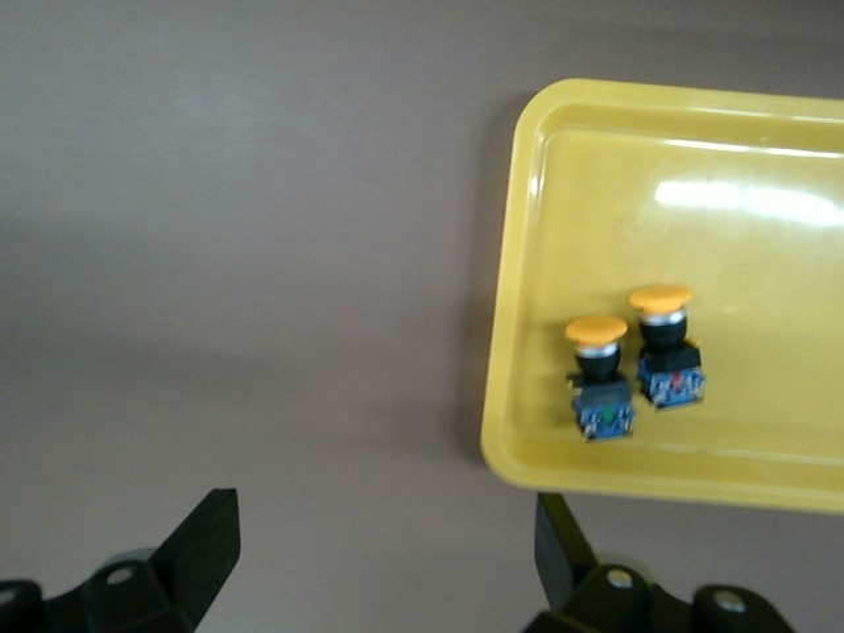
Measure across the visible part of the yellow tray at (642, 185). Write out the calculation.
Actual size ≈ 26.6 cm
Edge pixels: (661, 496), (692, 90)
Size in the image = √((692 - 661)² + (496 - 90)²) = 407 px
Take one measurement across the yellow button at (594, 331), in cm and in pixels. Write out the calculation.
Actual size ≈ 3.8 cm
Edge pixels: (566, 331), (627, 331)
Size in the image = 627 - 566 = 61 px
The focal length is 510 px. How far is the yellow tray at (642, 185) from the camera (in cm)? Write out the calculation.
Depth = focal length × actual size / size in the image = 510 × 26.6 / 407 = 33.3 cm
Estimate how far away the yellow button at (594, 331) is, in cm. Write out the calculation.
Depth = focal length × actual size / size in the image = 510 × 3.8 / 61 = 31.8 cm
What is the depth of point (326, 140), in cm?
34.0
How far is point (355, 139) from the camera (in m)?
0.339
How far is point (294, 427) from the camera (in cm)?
38.1
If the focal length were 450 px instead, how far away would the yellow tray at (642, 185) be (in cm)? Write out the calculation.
Depth = focal length × actual size / size in the image = 450 × 26.6 / 407 = 29.4 cm
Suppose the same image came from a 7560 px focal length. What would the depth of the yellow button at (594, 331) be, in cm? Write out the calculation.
Depth = focal length × actual size / size in the image = 7560 × 3.8 / 61 = 471.0 cm
